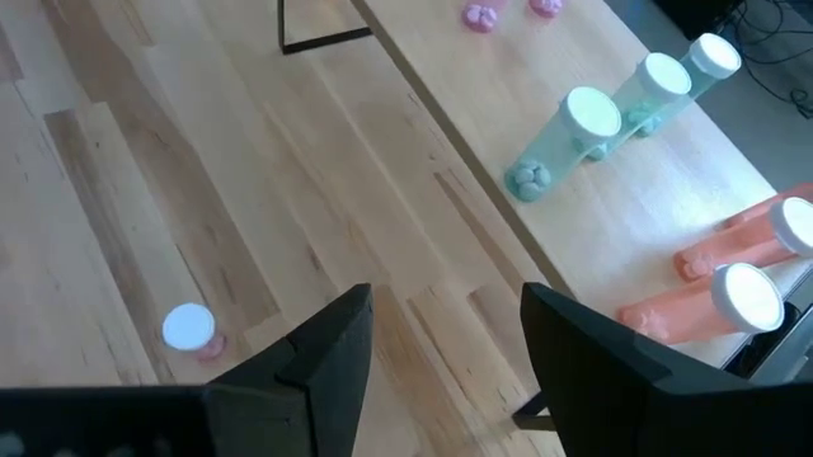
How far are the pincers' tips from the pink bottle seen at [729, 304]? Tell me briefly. Estimated at 11.1cm.
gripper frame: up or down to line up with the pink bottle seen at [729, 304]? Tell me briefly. It's down in the gripper's frame.
